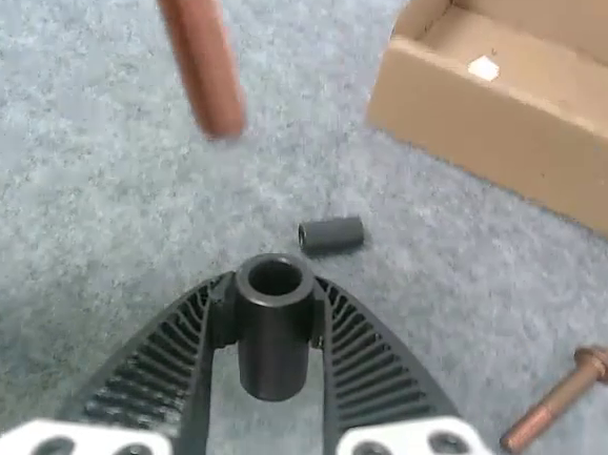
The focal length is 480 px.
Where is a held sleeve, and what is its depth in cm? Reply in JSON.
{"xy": [274, 339], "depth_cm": 11.8}
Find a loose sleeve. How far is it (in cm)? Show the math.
Position in the image: (330, 235)
Opposite edges: (299, 241), (364, 231)
Apparent size = sqrt((364 - 299)**2 + (241 - 231)**2) = 66 px
Actual size ~ 3.5 cm
Distance = focal length * actual size / apparent size = 480 * 3.5 / 66 = 25.5 cm
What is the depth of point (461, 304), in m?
0.257
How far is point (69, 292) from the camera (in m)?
0.236
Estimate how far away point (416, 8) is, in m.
0.317
